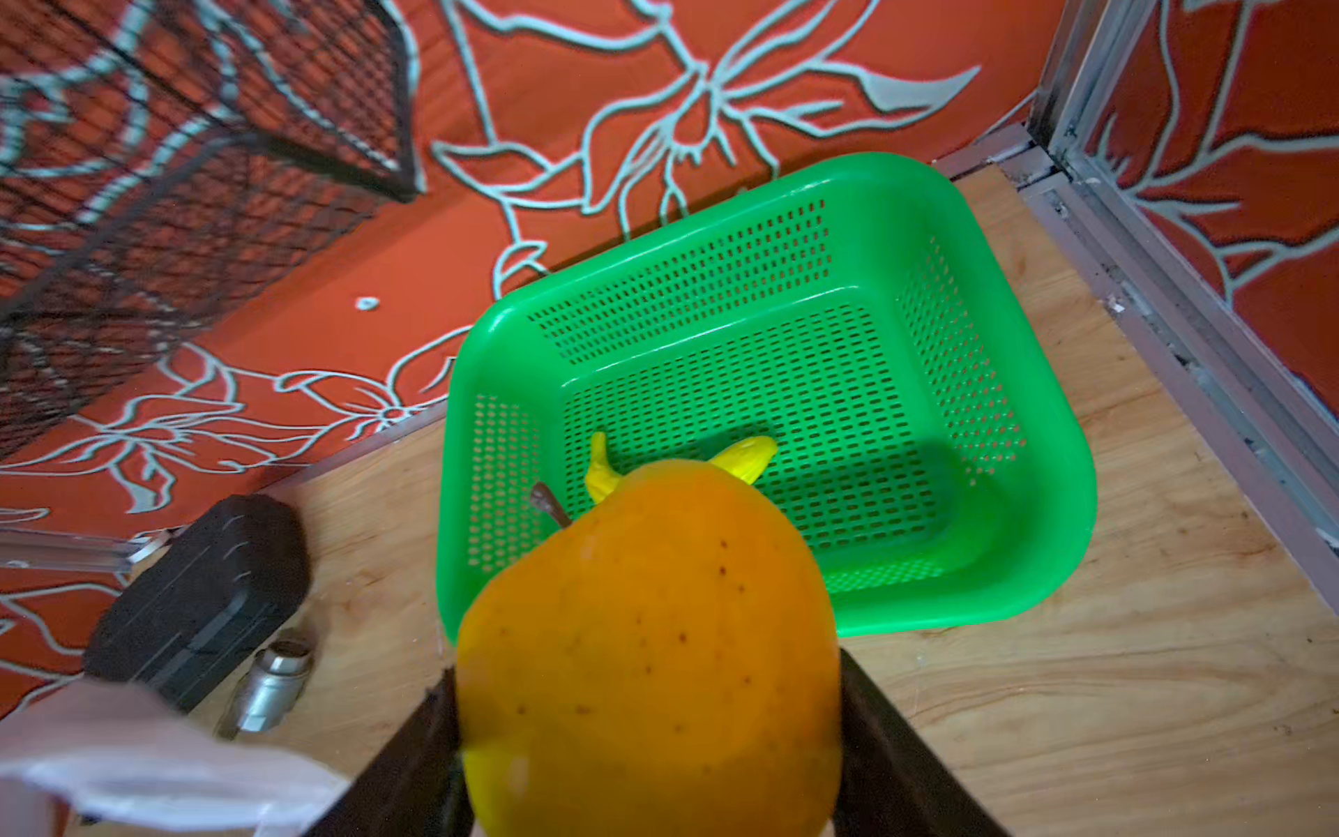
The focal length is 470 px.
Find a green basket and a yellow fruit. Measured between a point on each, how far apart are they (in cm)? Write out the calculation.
Green basket: pixel (816, 315), depth ≈ 38.3 cm
Yellow fruit: pixel (648, 667), depth ≈ 7.0 cm
Offset in the image plane ≈ 17.1 cm
Depth offset = 38.3 − 7.0 = 31.3 cm
Total distance = √(offset in the image plane² + depth offset²) = √(17.1² + 31.3²) = 35.7 cm
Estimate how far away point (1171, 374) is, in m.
0.295
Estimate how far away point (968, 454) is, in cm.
28.7
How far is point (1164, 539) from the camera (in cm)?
26.1
